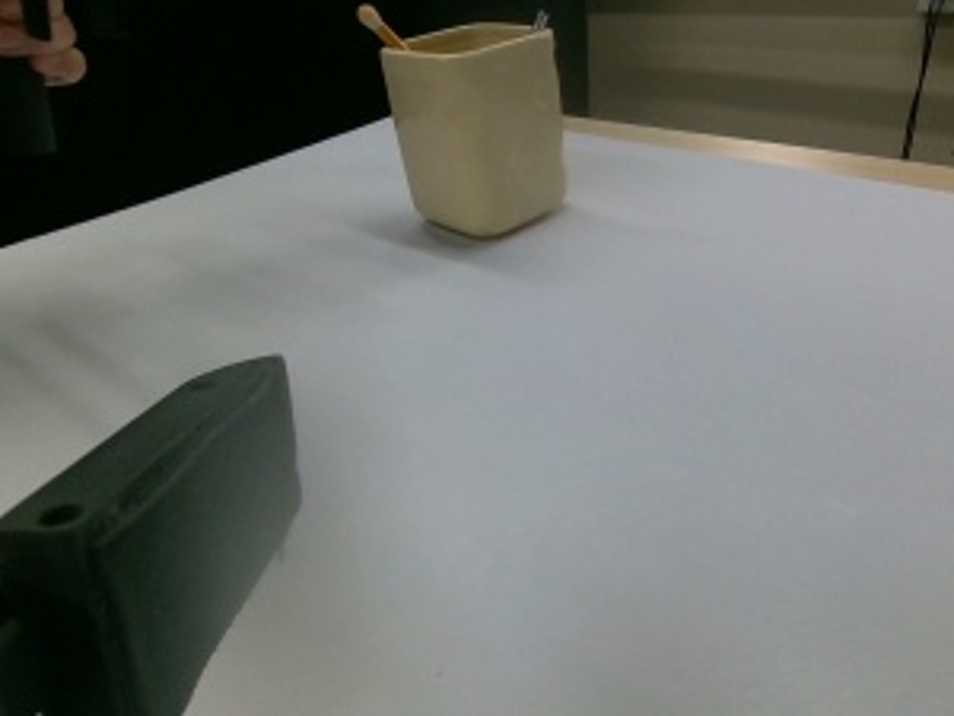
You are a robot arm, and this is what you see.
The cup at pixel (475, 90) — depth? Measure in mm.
Roughly 371 mm.
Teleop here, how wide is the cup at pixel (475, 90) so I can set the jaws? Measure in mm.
About 98 mm.
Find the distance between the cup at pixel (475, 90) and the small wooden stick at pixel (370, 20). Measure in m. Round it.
I'd say 0.08 m.
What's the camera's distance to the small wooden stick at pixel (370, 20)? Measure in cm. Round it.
40 cm or so.
